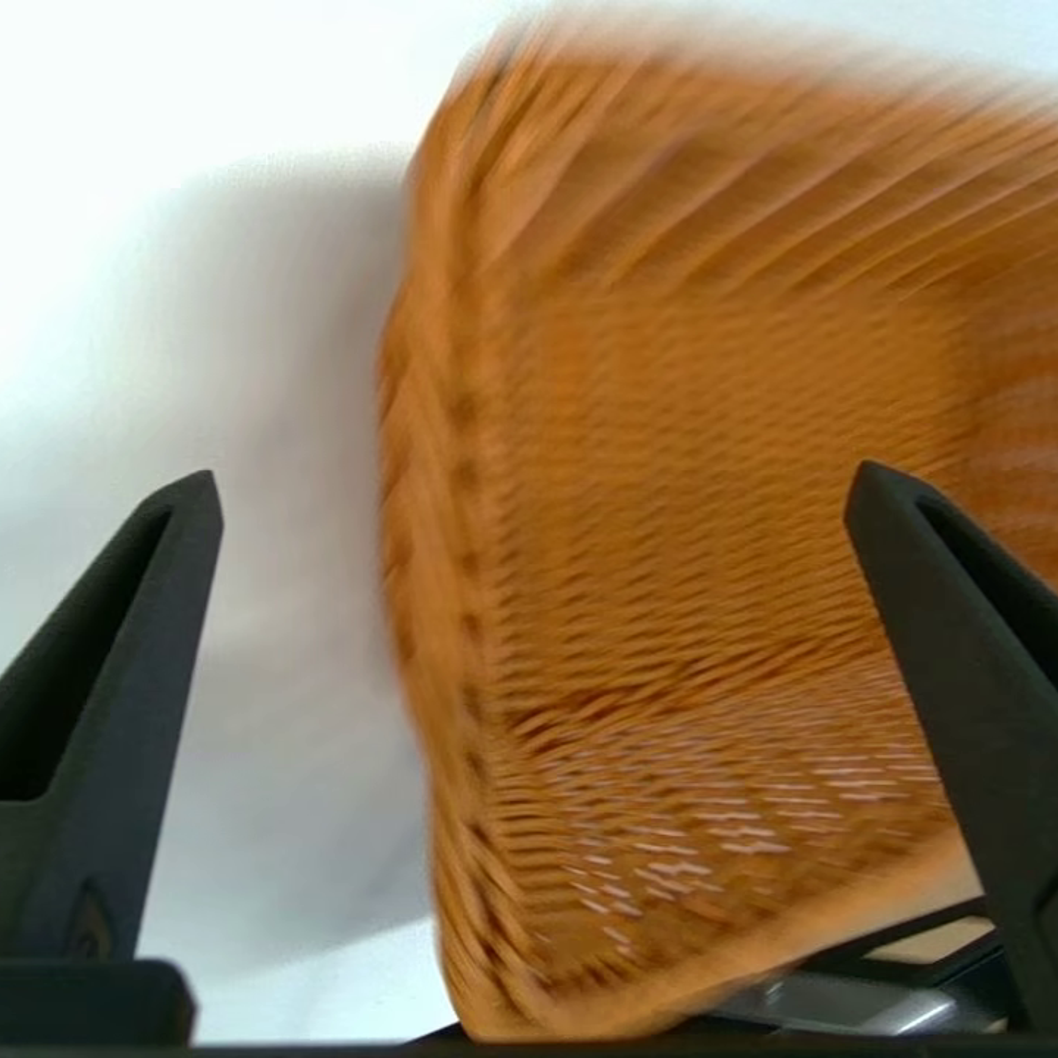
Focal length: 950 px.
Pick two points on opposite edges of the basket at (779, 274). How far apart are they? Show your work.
Real size ≈ 20.8 cm
Edges: (735, 985), (831, 69)
Size in pixels = √((831 - 735)² + (985 - 69)²) = 921 px
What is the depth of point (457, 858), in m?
0.193
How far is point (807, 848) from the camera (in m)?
0.256
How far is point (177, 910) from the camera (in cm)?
24.9
